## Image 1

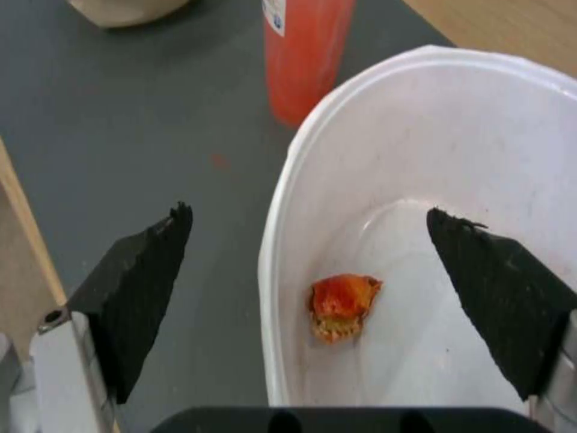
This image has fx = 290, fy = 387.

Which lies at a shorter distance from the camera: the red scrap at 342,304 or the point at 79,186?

The red scrap at 342,304

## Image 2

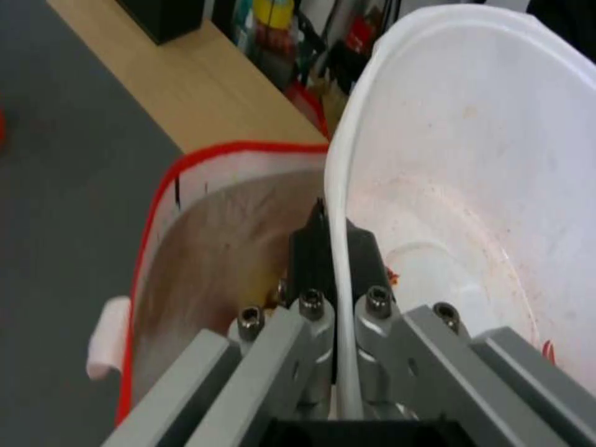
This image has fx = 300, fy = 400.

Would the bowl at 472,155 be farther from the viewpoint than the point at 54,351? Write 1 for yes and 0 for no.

0

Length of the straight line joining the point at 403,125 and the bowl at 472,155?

5.4cm

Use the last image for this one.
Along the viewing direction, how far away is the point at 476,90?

17.9cm

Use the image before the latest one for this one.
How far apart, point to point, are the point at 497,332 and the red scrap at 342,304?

9.5cm

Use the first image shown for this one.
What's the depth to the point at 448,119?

19.1cm

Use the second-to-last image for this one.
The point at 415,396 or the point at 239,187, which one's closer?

The point at 415,396

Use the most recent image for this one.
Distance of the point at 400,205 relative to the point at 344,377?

13.2cm

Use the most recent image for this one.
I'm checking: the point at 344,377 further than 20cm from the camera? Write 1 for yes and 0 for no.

0

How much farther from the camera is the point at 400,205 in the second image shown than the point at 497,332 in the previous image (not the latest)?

11.7cm

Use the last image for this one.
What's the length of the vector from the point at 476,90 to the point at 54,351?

43.3cm

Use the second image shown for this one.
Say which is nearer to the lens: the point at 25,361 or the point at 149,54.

The point at 25,361

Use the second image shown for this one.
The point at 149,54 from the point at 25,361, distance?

42.8cm

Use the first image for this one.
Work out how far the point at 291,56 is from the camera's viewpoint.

21.0cm

